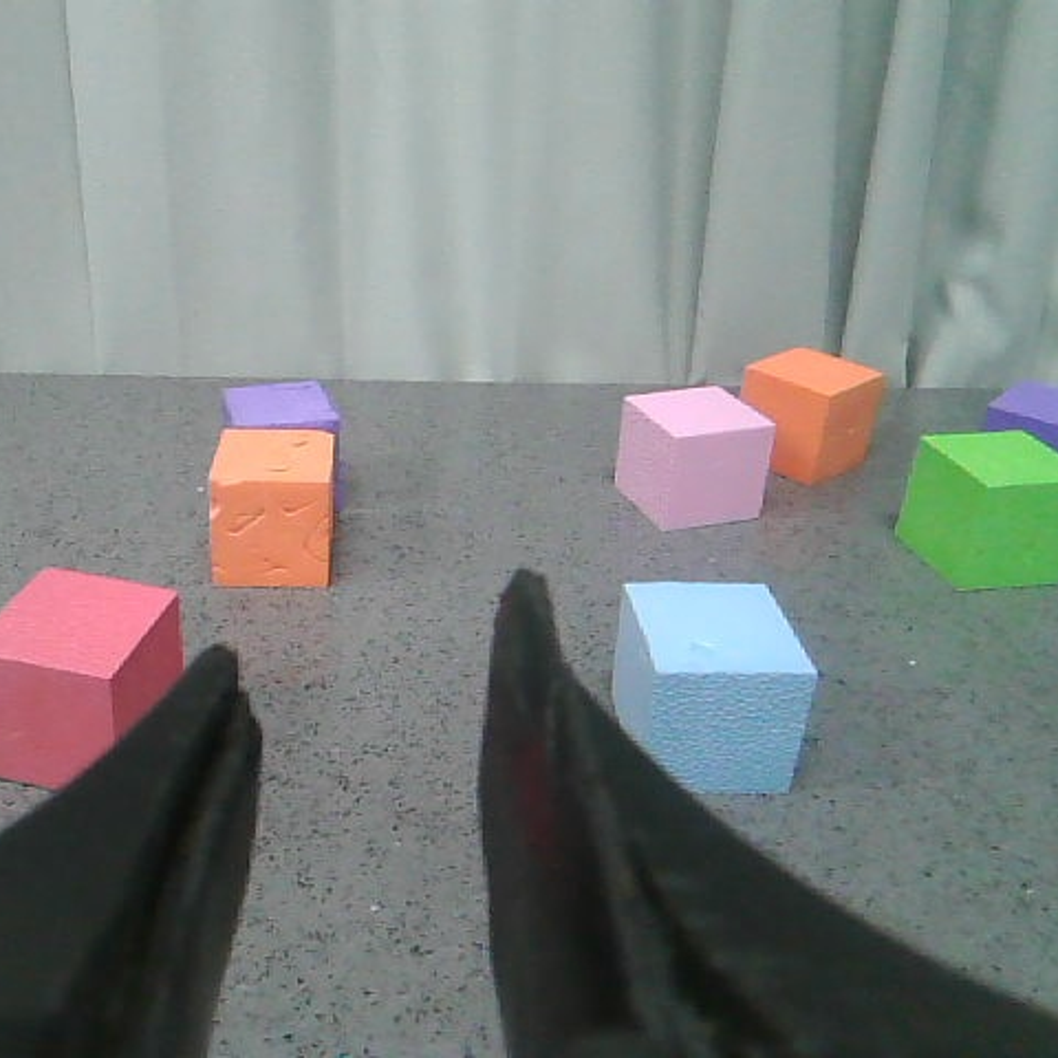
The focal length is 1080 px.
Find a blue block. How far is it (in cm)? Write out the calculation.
Pixel: (713, 673)
Edges: (712, 792), (717, 585)
Size in pixels = √((717 - 712)² + (792 - 585)²) = 207 px
Real size ≈ 8.3 cm
Distance from the camera = focal length · real size / size in pixels = 1080 · 8.3 / 207 = 43.3 cm
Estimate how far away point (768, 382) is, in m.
0.667
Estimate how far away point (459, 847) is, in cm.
40.1
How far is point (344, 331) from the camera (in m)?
0.806
